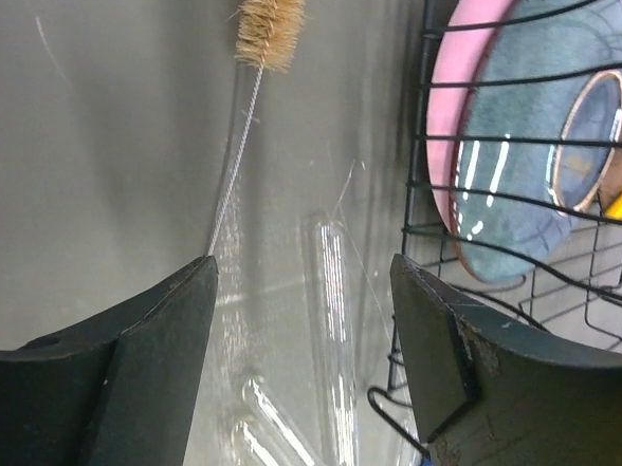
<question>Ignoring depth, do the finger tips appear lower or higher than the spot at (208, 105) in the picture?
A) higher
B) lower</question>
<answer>B)</answer>
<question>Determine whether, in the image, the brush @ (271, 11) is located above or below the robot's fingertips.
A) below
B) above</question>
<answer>B)</answer>
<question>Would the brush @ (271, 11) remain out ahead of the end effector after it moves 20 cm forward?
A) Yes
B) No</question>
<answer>B)</answer>
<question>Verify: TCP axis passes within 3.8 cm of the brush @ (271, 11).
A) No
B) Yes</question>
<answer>A)</answer>
